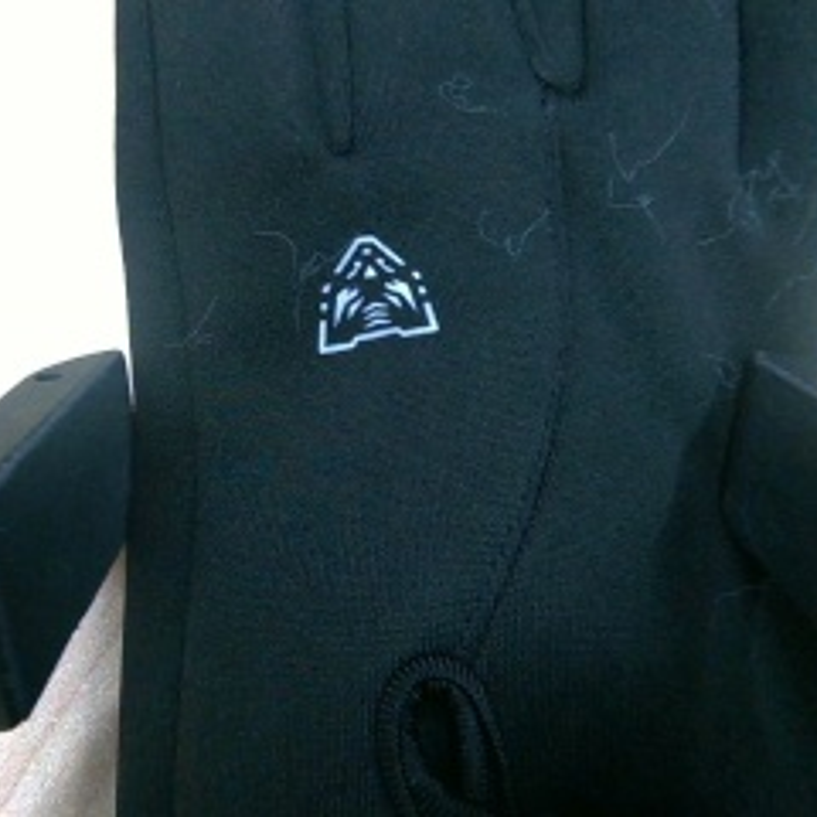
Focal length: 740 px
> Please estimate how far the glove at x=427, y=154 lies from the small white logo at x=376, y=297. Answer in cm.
~2.3 cm
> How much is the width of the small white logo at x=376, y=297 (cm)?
~1.4 cm
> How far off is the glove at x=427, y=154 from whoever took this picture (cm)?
~10.6 cm
